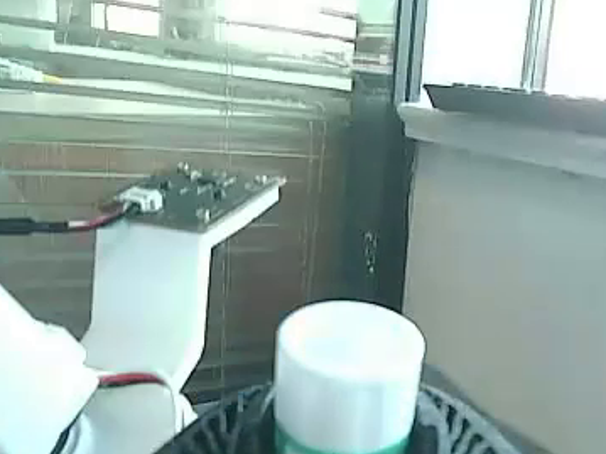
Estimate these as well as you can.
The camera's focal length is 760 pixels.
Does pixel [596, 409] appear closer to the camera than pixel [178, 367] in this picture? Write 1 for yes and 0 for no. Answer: 0
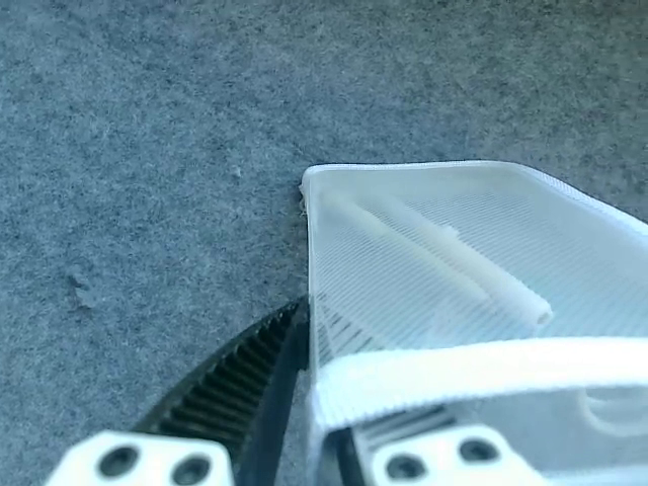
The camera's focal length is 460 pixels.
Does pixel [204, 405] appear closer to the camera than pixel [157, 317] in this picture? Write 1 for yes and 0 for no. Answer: 1
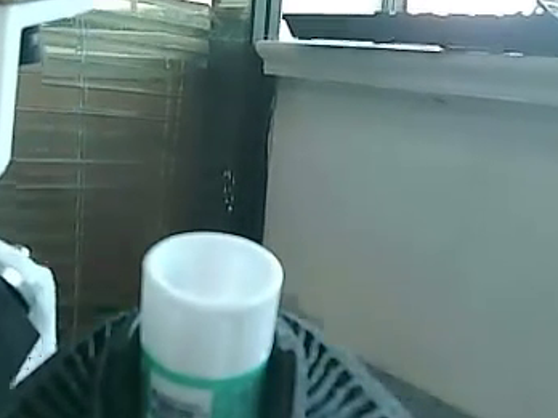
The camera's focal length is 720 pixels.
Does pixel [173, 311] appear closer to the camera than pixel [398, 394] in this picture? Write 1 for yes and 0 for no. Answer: 1
